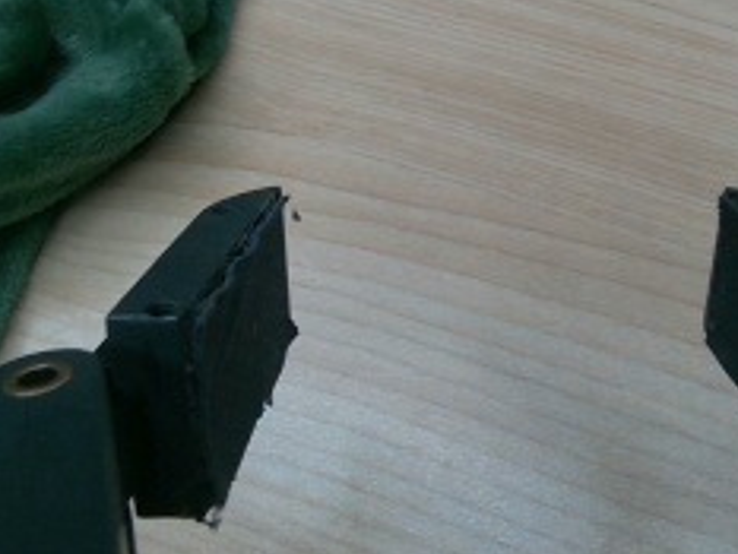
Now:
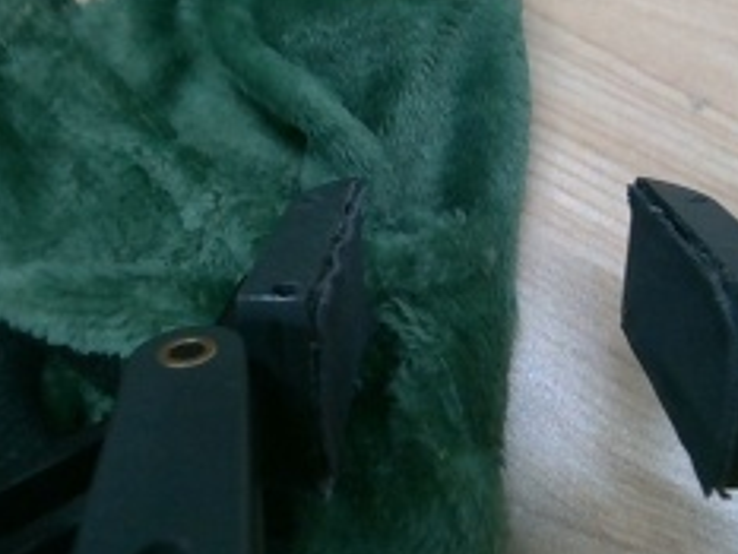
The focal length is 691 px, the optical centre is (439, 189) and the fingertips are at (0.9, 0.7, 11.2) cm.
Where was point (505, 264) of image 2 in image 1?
[219, 7]
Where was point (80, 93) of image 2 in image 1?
out of view
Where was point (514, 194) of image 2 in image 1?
out of view
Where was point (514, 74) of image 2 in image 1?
out of view
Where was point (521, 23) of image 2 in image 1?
out of view
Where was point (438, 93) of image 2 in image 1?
out of view
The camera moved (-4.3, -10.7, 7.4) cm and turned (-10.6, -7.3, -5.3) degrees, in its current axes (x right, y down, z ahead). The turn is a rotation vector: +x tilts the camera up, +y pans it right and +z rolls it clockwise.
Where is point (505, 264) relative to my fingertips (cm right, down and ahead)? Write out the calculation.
In image 1: (219, 7)
Lens distortion: small
With the camera's turn undone = (219, 7) rotated by (10.6, 7.3, 5.3) degrees = (325, -147)
Parallax in y = -147 - 264 = -411 px
Pixels from centre = -147 - 189 = -336 px
Depth = (focal length * move down - pixels from centre * move ahead) / parallax = (691 * (-10.7) - (-336) * 7.4) / (-411) = (-7393.7 - (-2486.4)) / (-411) = -4907.3 / (-411) = 11.9 cm
Right of the camera = (x - centre x) * depth / focal length = (505 - 439) * 11.9 / 691 = 1.1 cm
Down from the camera = (y - centre y) * depth / focal length = (264 - 189) * 11.9 / 691 = 1.3 cm
From the fingertips = (right, down, depth) - fingertips = (1.1, 1.3, 11.9) - (0.9, 0.7, 11.2) = (0.2, 0.6, 0.7) cm
Would the fingertips close on that exact spot? yes
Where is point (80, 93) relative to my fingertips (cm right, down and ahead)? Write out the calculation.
In image 1: out of view, so can't triangulate
Depth by eye ≈ 13.8 cm
Right of the camera = (x - centre x) * depth / focal length = (80 - 439) * 13.8 / 691 = -7.2 cm
Down from the camera = (y - centre y) * depth / focal length = (93 - 189) * 13.8 / 691 = -1.9 cm
From the fingertips = (right, down, depth) - fingertips = (-7.2, -1.9, 13.8) - (0.9, 0.7, 11.2) = (-8.1, -2.6, 2.6) cm
Would the fingertips close on that exact spot? no
